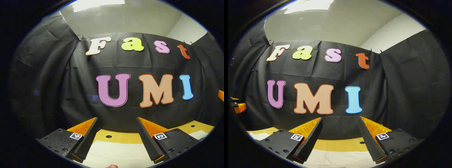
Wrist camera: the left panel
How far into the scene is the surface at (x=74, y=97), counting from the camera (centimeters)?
69.8 cm
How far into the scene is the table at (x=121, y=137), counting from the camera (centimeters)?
51.9 cm
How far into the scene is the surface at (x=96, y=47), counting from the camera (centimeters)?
76.3 cm
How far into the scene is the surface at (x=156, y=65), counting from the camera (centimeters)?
56.1 cm
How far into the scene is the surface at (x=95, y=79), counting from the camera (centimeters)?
68.0 cm
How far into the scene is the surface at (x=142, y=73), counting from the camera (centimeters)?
57.9 cm
